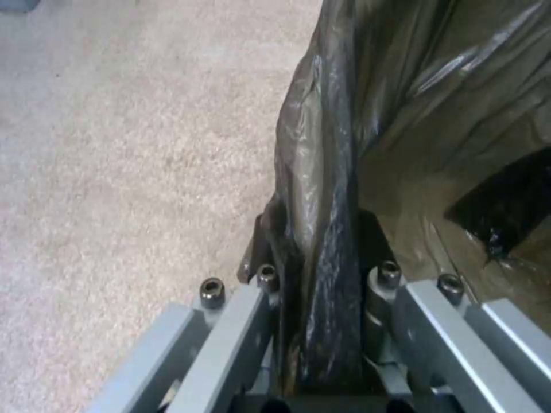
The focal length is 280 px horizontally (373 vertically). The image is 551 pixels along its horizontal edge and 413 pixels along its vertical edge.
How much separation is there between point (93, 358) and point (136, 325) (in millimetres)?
45

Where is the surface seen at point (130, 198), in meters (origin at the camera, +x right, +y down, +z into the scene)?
(-0.176, -0.010, 0.337)

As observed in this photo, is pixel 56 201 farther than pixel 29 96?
No

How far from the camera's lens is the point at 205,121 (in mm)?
380

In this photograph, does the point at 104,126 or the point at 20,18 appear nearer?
the point at 104,126

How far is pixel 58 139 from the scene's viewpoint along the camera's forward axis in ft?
1.246

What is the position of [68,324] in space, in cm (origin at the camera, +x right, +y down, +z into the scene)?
(-21.4, 8.9, 28.6)

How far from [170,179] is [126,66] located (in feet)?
0.619

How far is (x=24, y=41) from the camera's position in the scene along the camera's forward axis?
465 mm

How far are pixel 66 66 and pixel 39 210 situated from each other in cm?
20.1

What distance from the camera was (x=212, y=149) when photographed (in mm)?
362

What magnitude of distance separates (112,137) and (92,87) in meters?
0.093

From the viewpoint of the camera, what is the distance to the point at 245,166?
35.3cm

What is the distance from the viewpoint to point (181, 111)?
0.388 meters

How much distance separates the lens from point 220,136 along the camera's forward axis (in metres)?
0.370

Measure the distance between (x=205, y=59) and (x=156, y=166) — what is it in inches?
6.06

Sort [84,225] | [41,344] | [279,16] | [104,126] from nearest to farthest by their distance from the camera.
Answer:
1. [41,344]
2. [84,225]
3. [104,126]
4. [279,16]

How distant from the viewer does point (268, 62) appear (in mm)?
417

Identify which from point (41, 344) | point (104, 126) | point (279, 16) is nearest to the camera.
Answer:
point (41, 344)

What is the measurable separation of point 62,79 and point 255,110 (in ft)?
1.001

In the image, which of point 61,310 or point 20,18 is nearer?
point 61,310

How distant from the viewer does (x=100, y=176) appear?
1.154 feet

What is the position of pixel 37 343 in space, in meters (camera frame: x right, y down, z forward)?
(-0.241, 0.101, 0.281)
